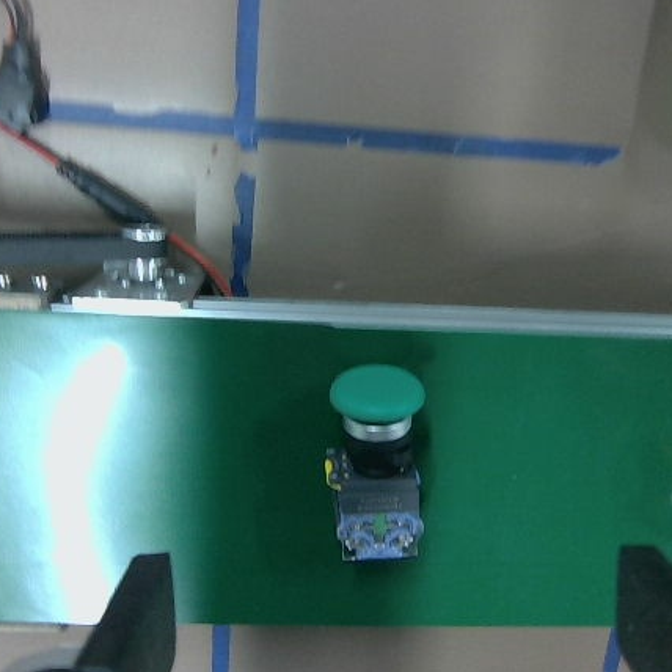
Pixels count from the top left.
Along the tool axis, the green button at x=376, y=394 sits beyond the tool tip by 14.4 centimetres.
